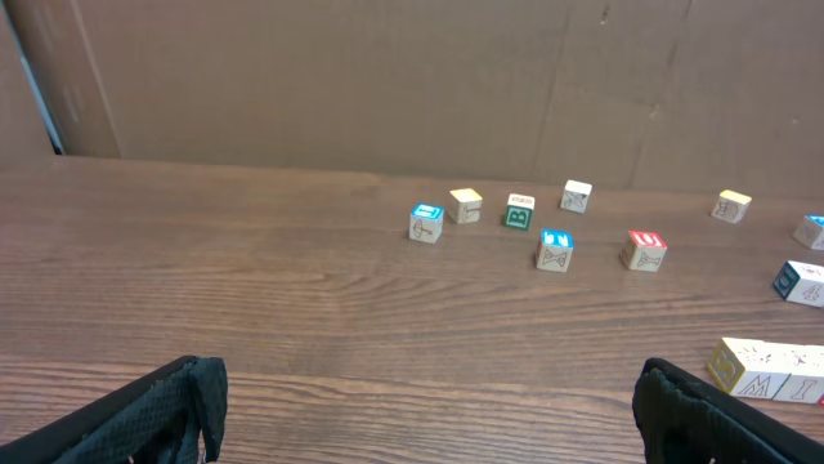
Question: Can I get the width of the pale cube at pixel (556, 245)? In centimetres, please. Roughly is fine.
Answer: 3 centimetres

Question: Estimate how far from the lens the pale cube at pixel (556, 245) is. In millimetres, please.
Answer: 408 millimetres

